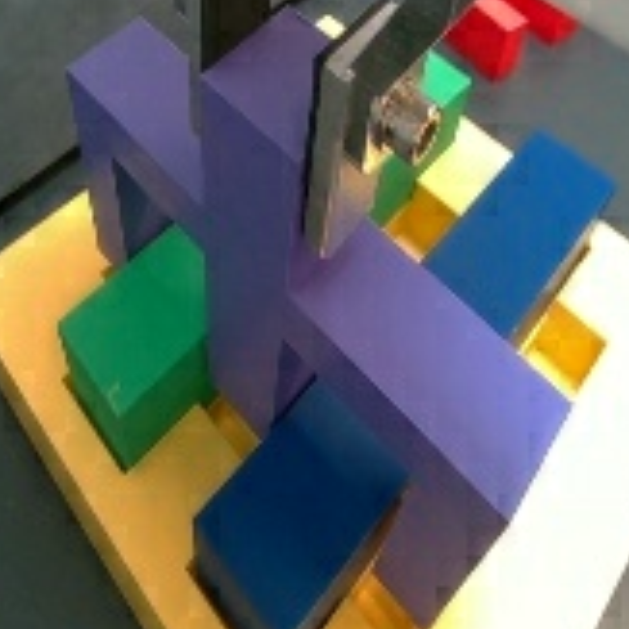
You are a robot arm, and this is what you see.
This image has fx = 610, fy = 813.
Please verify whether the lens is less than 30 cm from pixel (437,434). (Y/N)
Y.
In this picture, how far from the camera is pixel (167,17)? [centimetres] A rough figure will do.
38 cm.
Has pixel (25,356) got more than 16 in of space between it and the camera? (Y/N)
N.
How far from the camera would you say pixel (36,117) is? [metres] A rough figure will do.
Roughly 0.33 m.
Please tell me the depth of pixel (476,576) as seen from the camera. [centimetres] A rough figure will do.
20 cm, roughly.
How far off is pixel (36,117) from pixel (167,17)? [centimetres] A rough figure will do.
roughly 10 cm
